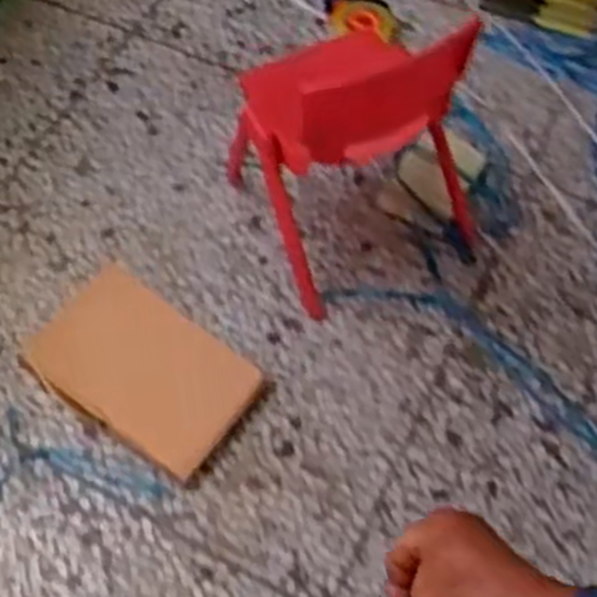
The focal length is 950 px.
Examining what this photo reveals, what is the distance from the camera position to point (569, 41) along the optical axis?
75.46 inches

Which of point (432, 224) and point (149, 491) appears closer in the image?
point (149, 491)

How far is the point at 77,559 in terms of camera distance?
1.374 metres

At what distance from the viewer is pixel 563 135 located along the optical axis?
5.755ft

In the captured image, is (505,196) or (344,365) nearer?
(344,365)

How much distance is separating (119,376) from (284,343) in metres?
0.268

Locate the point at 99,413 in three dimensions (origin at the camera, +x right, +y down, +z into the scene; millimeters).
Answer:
(-308, 175, 1475)

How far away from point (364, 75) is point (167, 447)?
2.045 feet

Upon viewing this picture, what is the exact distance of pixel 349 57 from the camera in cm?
129.3

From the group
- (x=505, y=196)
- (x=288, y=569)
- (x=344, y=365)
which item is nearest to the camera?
(x=288, y=569)

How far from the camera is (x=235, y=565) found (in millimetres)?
1374

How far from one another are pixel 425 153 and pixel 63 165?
66.2 cm

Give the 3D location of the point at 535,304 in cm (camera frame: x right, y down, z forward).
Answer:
(38.6, 0.6, 157.5)

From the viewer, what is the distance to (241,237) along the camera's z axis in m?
1.641

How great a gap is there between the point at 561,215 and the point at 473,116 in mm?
270

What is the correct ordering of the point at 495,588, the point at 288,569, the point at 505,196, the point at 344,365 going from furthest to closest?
1. the point at 505,196
2. the point at 344,365
3. the point at 288,569
4. the point at 495,588

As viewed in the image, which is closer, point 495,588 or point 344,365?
point 495,588

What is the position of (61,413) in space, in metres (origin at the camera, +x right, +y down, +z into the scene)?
(-0.367, 0.176, 1.476)

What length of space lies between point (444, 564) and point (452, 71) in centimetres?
88.2

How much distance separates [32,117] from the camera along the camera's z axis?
1.762 m

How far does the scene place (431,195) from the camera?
165.4cm

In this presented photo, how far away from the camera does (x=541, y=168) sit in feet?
5.683

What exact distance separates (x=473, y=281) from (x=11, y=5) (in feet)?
3.633
